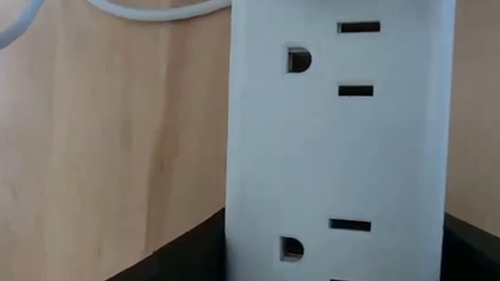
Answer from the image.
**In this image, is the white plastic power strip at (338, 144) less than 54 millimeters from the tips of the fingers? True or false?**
True.

